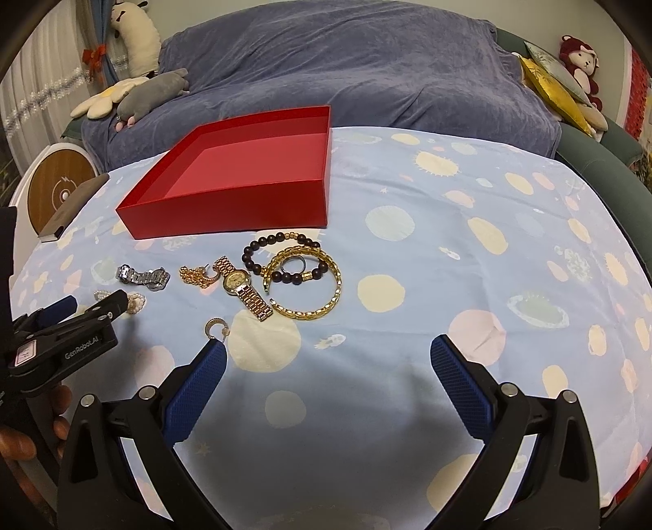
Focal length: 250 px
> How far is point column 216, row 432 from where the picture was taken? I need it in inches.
5 inches
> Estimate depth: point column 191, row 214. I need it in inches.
8 inches
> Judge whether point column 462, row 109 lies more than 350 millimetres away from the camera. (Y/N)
Y
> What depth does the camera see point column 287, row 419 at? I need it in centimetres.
12 centimetres
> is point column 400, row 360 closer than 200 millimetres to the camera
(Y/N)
Y
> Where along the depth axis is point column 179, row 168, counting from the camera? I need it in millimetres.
322 millimetres
